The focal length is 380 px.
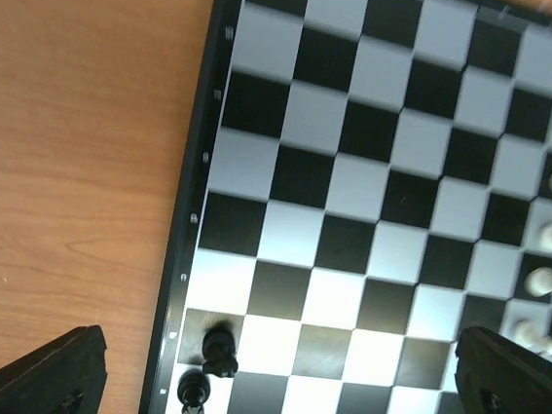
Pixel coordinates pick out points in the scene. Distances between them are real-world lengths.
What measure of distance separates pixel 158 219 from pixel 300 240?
0.079 meters

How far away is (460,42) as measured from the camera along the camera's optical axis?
0.697ft

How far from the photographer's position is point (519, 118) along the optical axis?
8.72 inches

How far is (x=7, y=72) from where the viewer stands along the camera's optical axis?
0.632 ft

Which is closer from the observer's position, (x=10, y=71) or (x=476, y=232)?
(x=10, y=71)

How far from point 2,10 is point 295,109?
154mm

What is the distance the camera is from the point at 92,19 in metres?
0.197

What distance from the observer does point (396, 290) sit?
0.218m

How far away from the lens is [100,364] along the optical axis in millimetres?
93

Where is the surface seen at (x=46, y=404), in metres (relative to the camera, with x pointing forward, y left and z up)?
(0.072, 0.044, -0.038)

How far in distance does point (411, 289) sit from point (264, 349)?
9.1cm

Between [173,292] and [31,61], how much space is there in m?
0.138

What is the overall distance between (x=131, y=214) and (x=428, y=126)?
17.2cm

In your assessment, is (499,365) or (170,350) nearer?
(499,365)

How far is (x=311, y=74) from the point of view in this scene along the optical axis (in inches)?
7.90

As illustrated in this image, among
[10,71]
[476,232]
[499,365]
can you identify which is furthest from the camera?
[476,232]

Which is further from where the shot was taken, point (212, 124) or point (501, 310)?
point (501, 310)

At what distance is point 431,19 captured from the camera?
0.209 m

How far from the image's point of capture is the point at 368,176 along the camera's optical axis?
0.210 m

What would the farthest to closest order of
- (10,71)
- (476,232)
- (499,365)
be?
1. (476,232)
2. (10,71)
3. (499,365)

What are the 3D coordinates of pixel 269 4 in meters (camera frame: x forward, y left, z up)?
(0.195, 0.003, 0.103)

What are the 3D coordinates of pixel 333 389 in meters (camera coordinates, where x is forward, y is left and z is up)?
(0.217, -0.033, -0.105)

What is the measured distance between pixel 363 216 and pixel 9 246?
0.190 metres
